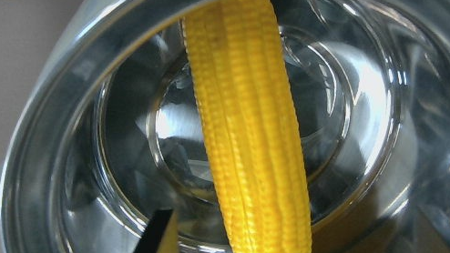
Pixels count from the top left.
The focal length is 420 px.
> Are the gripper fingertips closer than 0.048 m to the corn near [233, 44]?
no
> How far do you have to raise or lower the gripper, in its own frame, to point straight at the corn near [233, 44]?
0.065 m up
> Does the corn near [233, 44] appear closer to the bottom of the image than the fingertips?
no
